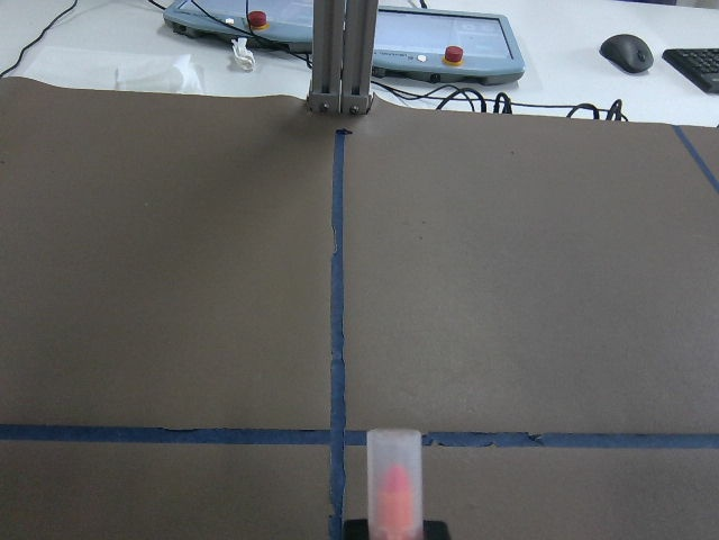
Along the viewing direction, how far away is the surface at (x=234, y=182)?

495 millimeters.

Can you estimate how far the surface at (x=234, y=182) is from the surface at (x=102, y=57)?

517 millimeters.

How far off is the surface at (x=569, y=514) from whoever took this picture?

315 millimeters.

